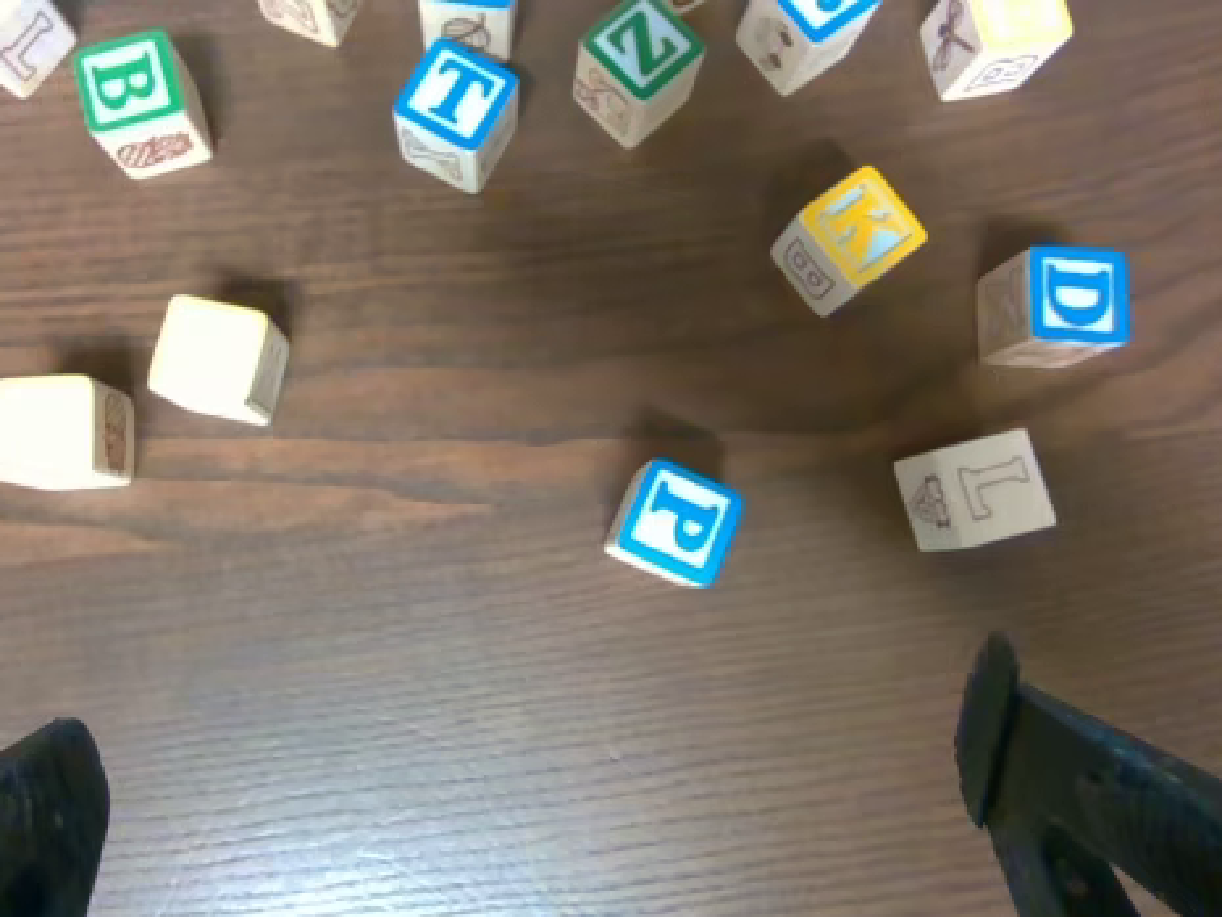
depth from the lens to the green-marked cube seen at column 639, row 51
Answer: around 270 millimeters
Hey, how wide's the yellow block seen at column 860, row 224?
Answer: around 28 millimeters
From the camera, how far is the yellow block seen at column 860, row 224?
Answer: around 264 millimeters
